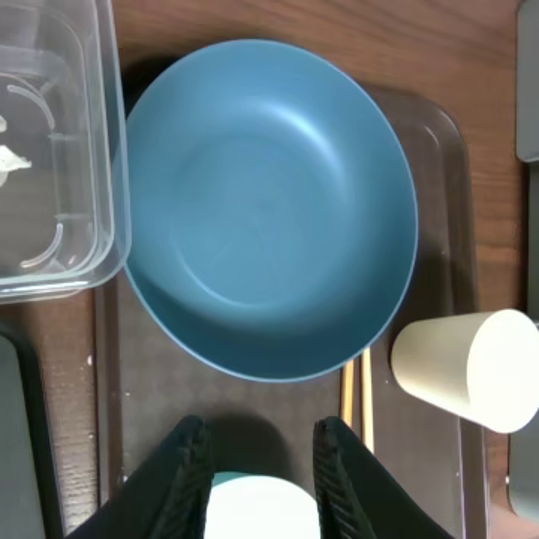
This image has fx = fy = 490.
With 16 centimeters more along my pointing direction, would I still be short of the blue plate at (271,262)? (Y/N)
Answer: Y
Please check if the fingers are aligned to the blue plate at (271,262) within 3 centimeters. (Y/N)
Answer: N
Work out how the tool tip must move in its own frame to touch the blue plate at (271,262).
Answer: right: 0.8 centimeters, down: 7.0 centimeters, forward: 23.1 centimeters
